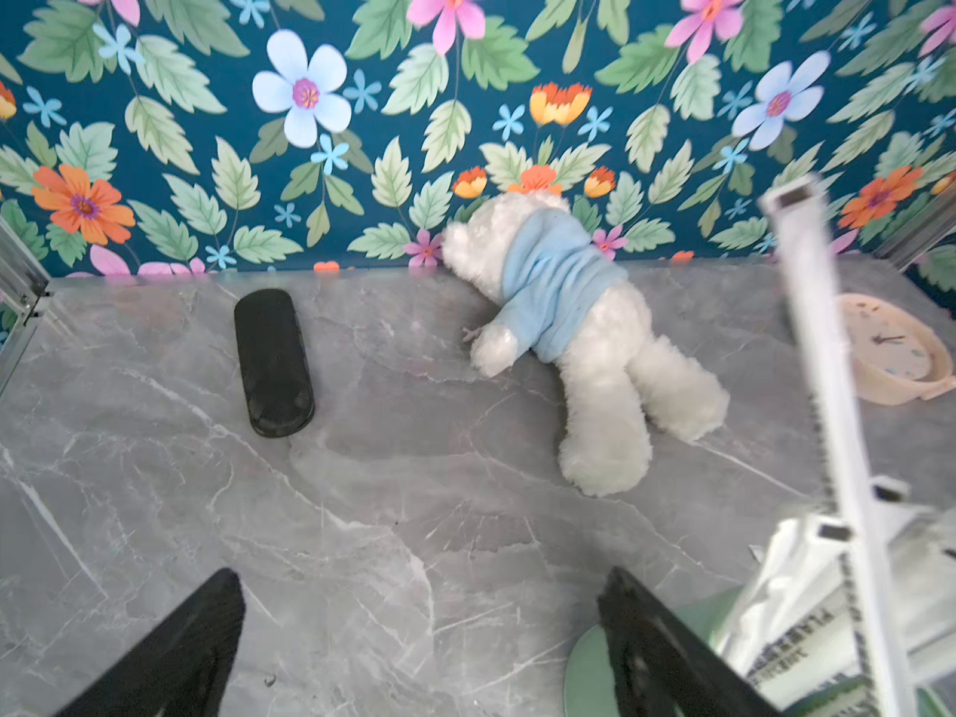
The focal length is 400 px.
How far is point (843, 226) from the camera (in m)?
0.56
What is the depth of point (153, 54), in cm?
33.6
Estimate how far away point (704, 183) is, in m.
0.48
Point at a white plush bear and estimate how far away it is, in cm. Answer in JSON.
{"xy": [624, 369], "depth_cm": 35.9}
